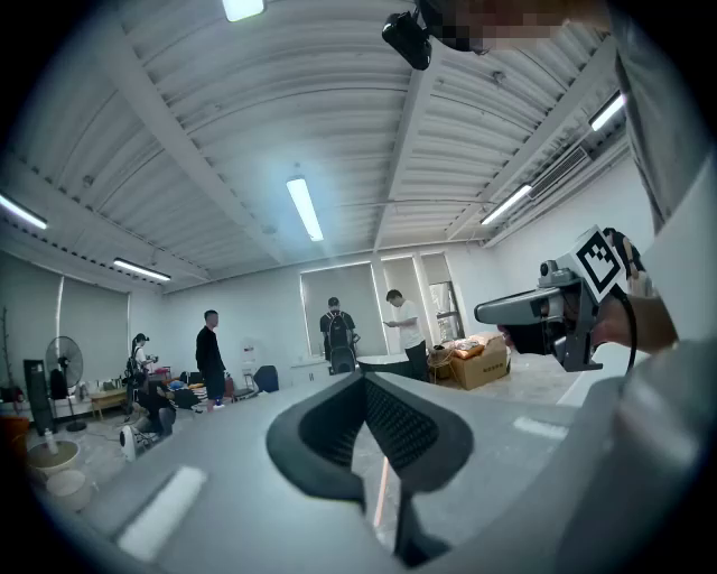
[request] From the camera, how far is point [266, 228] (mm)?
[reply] It's roughly 1768 mm from the lens.
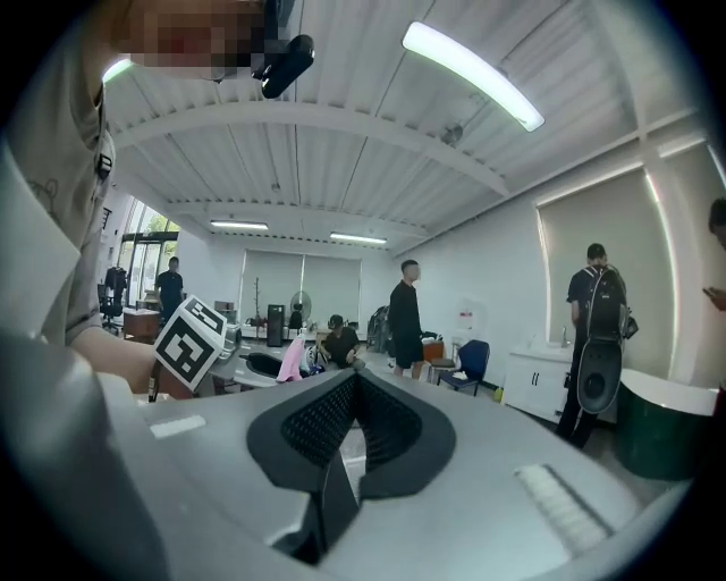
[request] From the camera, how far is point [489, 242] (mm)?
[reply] It's roughly 2234 mm from the lens.
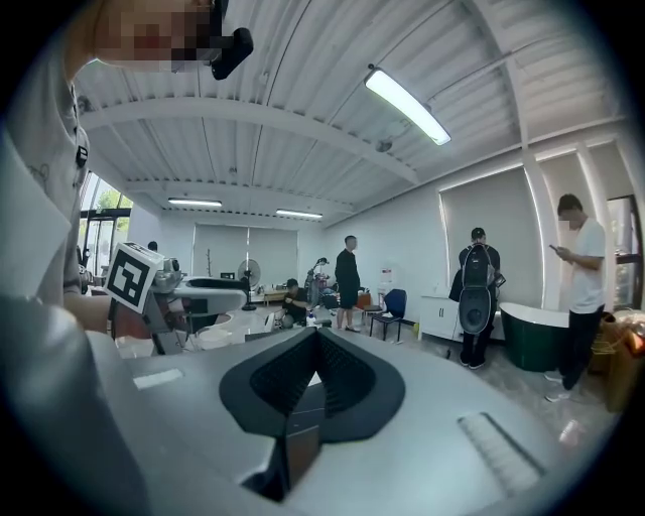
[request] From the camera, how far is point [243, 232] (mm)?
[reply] It's roughly 4489 mm from the lens.
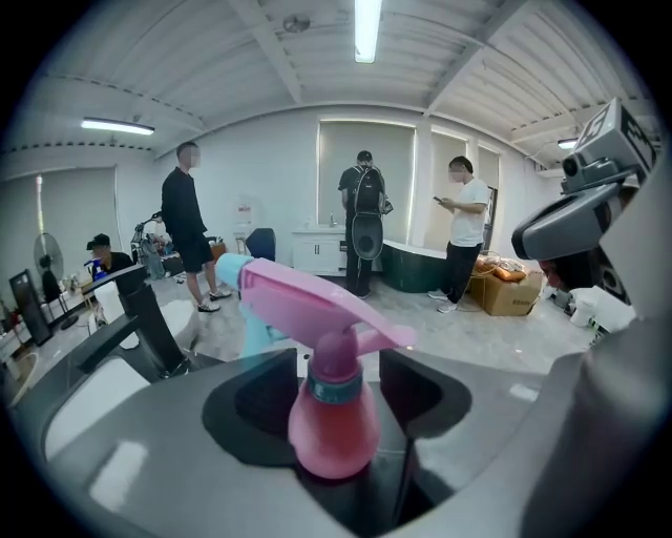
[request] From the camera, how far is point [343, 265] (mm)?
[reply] It's roughly 2127 mm from the lens.
